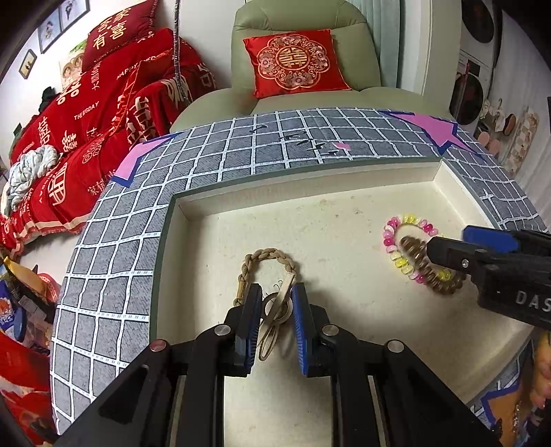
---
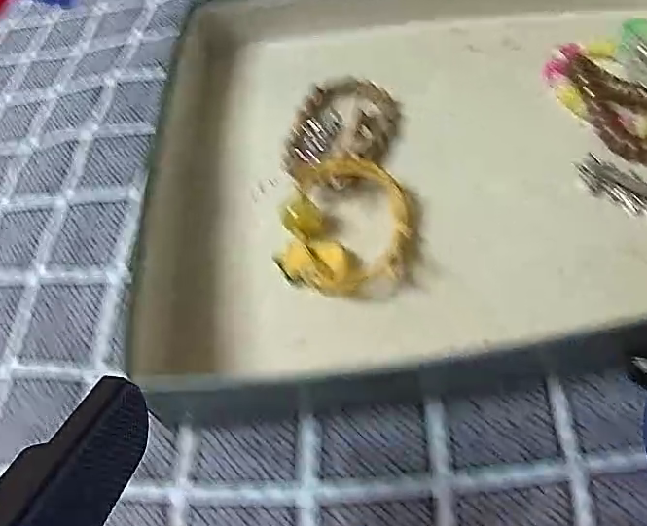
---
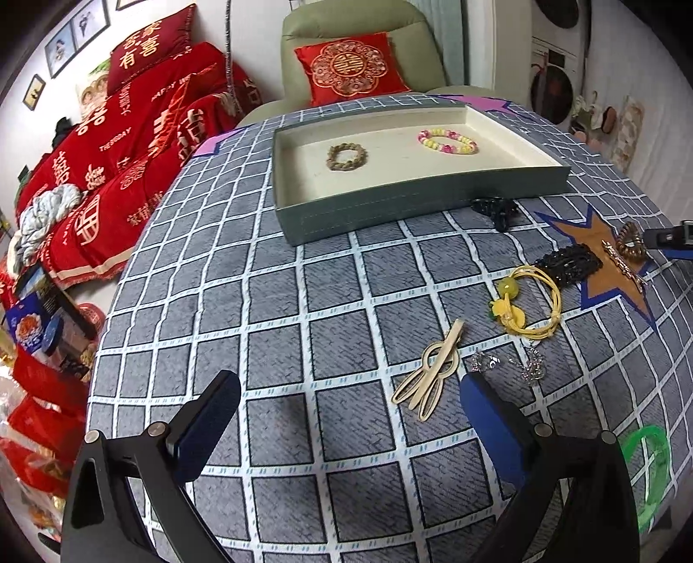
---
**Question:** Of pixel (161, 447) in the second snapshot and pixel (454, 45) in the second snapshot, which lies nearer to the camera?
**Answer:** pixel (161, 447) in the second snapshot

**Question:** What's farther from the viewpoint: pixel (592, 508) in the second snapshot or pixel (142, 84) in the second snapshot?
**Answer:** pixel (142, 84) in the second snapshot

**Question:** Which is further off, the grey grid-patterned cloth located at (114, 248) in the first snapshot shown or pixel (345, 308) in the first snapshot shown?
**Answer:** grey grid-patterned cloth located at (114, 248) in the first snapshot shown

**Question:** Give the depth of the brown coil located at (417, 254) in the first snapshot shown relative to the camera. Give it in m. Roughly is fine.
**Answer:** 0.14

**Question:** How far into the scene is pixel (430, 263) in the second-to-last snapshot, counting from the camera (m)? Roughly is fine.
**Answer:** 0.21

